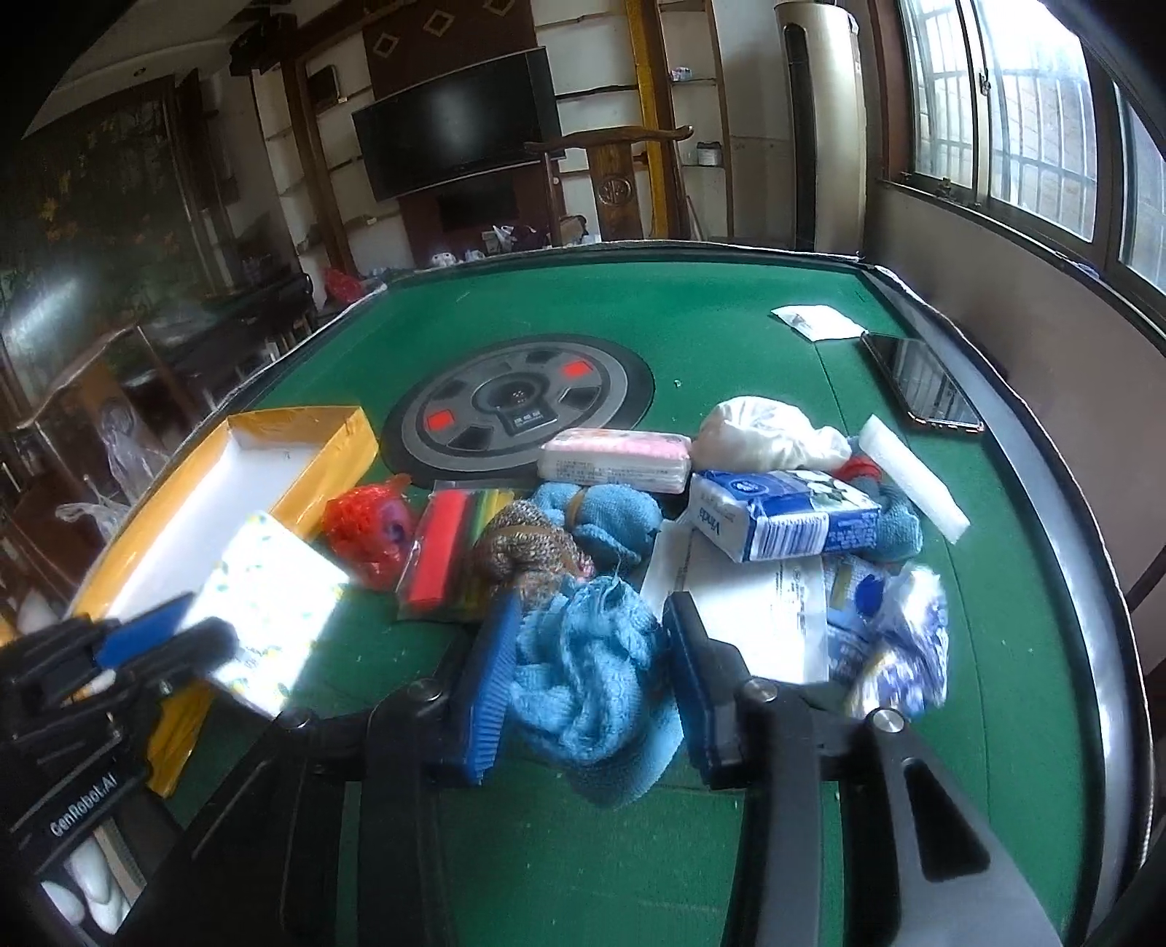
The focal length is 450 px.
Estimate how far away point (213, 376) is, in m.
1.328
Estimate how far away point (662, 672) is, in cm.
9.8
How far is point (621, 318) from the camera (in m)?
0.449
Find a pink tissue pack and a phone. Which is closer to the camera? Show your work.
Pink tissue pack: pixel (649, 462), depth ≈ 22.1 cm
Phone: pixel (929, 395), depth ≈ 28.0 cm
Depths: 22.1 < 28.0
Closer to the camera: pink tissue pack
